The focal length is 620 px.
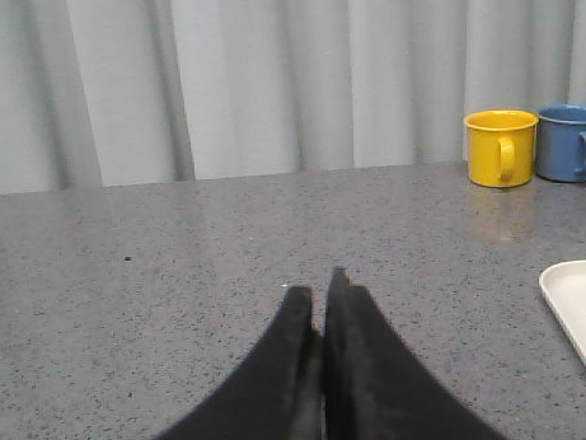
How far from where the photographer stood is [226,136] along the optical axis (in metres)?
0.76

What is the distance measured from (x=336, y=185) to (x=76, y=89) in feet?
1.08

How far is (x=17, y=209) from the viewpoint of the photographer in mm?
753

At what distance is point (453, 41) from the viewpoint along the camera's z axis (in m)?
0.70

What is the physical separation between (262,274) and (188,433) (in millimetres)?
469

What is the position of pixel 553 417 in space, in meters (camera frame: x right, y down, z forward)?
(0.145, 0.109, 0.346)

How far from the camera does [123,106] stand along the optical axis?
0.75 metres

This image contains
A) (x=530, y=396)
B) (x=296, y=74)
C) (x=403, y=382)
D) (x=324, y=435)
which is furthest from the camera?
(x=296, y=74)

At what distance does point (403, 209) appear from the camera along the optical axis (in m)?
0.64

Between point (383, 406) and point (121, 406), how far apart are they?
0.36m

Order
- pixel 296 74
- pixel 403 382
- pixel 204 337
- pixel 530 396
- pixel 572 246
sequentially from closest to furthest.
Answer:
1. pixel 403 382
2. pixel 530 396
3. pixel 204 337
4. pixel 572 246
5. pixel 296 74

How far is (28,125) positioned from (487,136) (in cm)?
53.5

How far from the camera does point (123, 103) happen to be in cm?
74.9

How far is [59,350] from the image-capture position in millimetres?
466

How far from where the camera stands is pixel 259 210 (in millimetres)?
674

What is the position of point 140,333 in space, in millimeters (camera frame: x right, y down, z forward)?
(-112, 83, 474)

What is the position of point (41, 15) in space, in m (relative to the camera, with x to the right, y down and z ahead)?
(-0.290, -0.236, 0.733)

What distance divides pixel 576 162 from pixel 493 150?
0.09m

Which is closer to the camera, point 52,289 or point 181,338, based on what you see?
point 181,338

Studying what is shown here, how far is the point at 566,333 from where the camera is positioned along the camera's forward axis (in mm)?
407

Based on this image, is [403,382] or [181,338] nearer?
[403,382]

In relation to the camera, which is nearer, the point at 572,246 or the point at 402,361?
the point at 402,361

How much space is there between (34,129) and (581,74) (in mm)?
649
